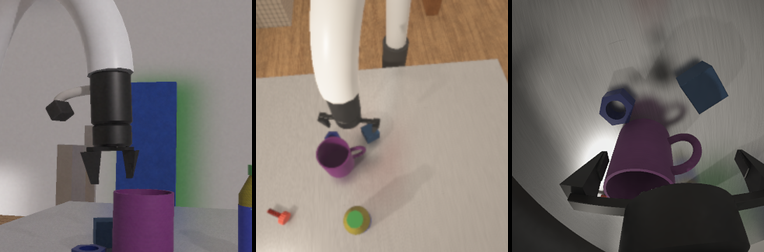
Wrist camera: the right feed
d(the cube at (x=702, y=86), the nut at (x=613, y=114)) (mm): 113
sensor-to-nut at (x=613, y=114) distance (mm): 203
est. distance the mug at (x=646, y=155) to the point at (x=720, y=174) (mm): 187
